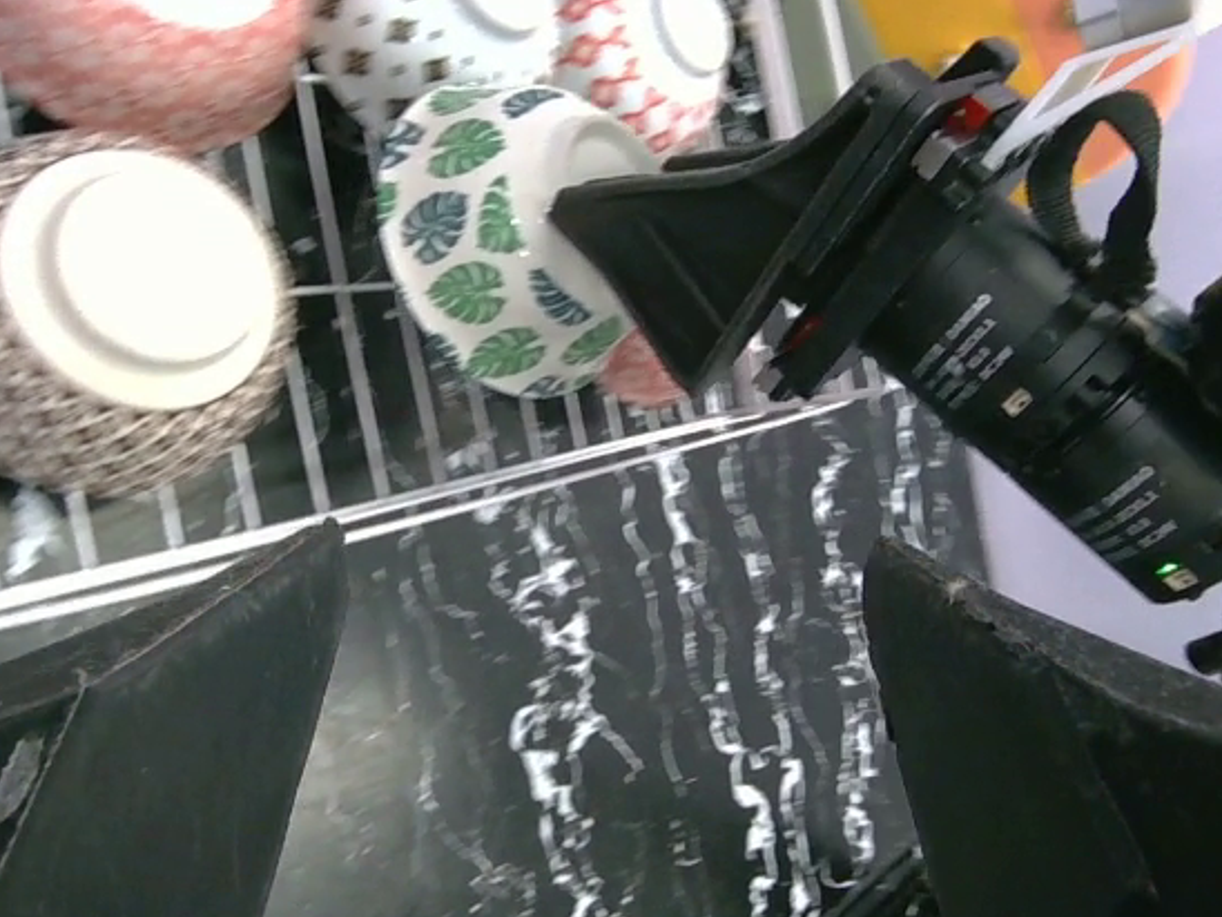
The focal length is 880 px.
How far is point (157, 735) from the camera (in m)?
0.088
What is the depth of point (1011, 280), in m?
0.217
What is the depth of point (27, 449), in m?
0.243
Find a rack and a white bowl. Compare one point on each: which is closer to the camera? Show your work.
Rack: pixel (382, 440), depth ≈ 39.3 cm
White bowl: pixel (509, 300), depth ≈ 28.9 cm
Depths: 28.9 < 39.3
Closer: white bowl
